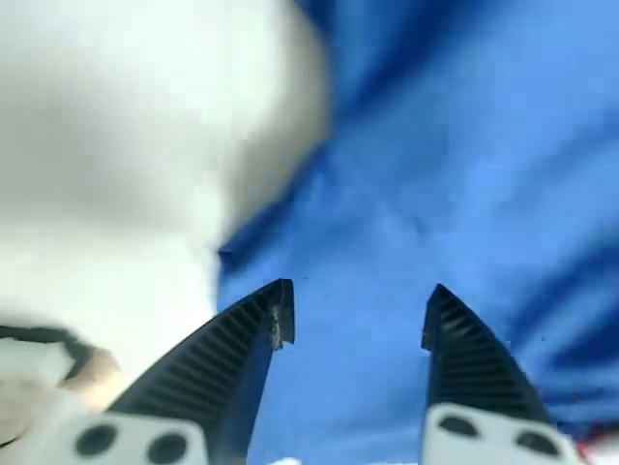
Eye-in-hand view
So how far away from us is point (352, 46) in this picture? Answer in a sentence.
I'd say 12.3 centimetres.
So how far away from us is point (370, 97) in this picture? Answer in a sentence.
I'd say 12.9 centimetres.
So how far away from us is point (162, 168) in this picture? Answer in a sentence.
I'd say 13.1 centimetres.
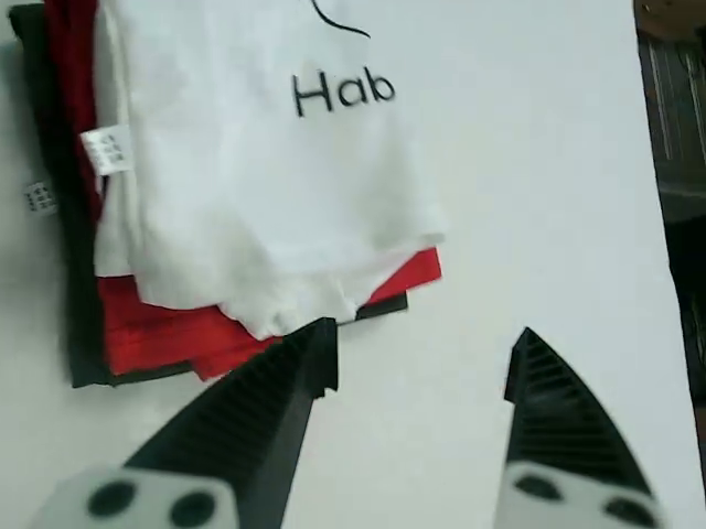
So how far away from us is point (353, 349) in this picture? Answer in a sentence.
I'd say 26.0 centimetres.
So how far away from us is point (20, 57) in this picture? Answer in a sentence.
I'd say 21.1 centimetres.
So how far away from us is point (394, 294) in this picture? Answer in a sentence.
I'd say 25.3 centimetres.
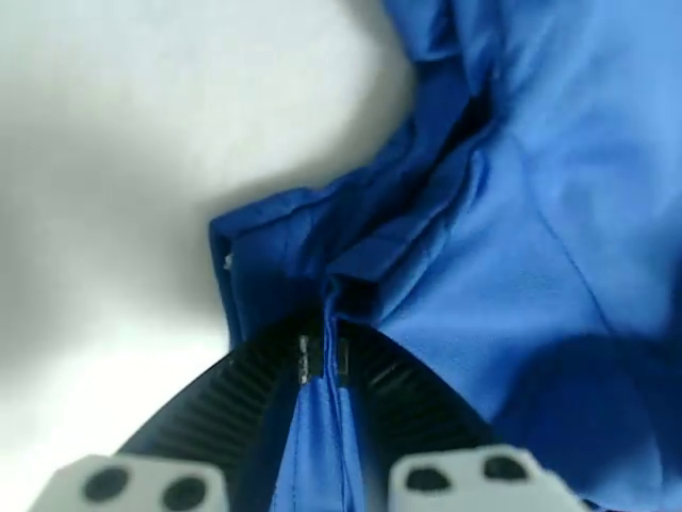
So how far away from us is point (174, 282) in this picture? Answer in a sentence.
I'd say 11.5 centimetres.
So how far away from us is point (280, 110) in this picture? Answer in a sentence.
I'd say 10.9 centimetres.
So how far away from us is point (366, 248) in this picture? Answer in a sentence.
I'd say 12.1 centimetres.
